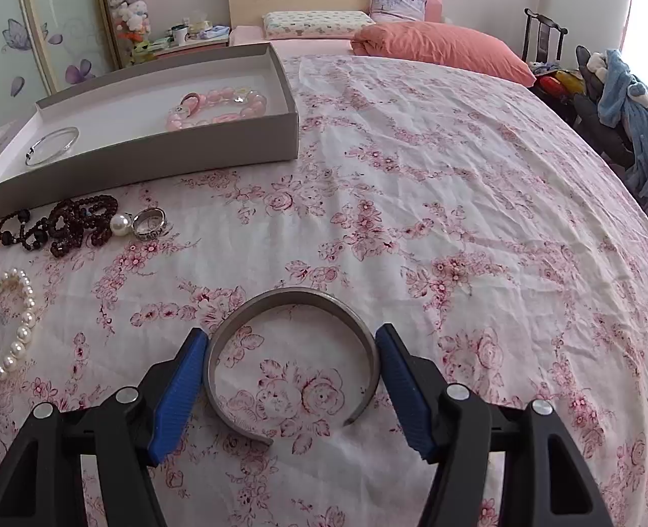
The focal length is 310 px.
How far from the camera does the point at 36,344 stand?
0.104 meters

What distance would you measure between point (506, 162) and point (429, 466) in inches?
9.03

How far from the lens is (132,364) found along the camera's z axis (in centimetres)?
10.9

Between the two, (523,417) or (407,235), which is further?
(407,235)

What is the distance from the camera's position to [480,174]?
0.203 m

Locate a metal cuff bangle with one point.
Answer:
(294,360)

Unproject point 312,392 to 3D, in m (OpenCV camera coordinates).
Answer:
(-0.004, 0.049, 0.111)

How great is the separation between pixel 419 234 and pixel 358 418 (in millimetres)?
99

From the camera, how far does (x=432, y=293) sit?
0.140 meters

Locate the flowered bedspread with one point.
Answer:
[445, 188]

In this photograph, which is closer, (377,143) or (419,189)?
(419,189)

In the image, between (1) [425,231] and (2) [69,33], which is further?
(2) [69,33]

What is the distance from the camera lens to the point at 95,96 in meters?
0.261

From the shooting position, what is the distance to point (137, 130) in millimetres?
218

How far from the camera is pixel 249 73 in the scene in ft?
0.946

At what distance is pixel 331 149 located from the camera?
0.205 metres

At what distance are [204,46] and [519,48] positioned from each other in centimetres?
262.8

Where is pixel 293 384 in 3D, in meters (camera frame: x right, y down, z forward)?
(-0.011, 0.046, 0.113)

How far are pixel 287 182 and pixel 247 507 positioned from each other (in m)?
0.167
